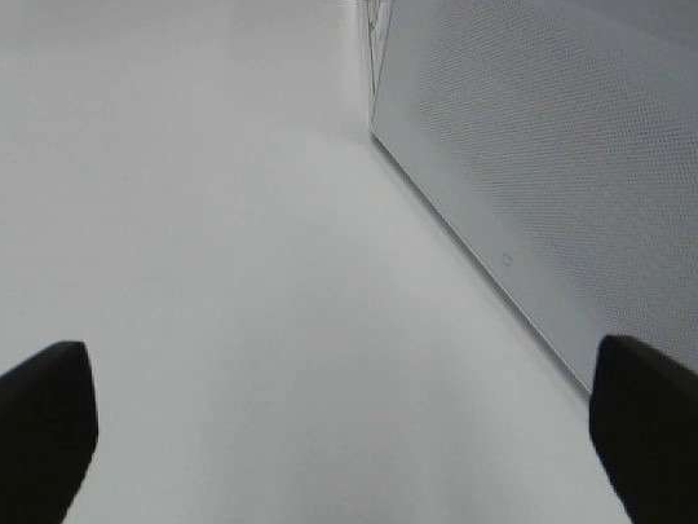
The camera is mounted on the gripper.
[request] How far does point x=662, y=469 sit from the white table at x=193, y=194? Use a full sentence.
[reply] Taking depth into account, the white table at x=193, y=194 and point x=662, y=469 are 15.3 in apart.
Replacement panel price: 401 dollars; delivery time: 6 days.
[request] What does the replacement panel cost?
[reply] The replacement panel costs 401 dollars.
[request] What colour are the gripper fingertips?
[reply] Black
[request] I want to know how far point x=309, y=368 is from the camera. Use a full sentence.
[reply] Relative to the camera, point x=309, y=368 sits at a depth of 14.6 in.
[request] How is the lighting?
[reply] Soft and fairly even
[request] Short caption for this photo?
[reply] Bare pale surface beside a grey dotted panel
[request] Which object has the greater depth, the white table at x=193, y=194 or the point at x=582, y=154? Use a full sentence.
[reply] In this photo, of the white table at x=193, y=194 and the point at x=582, y=154, the more distant one is the white table.
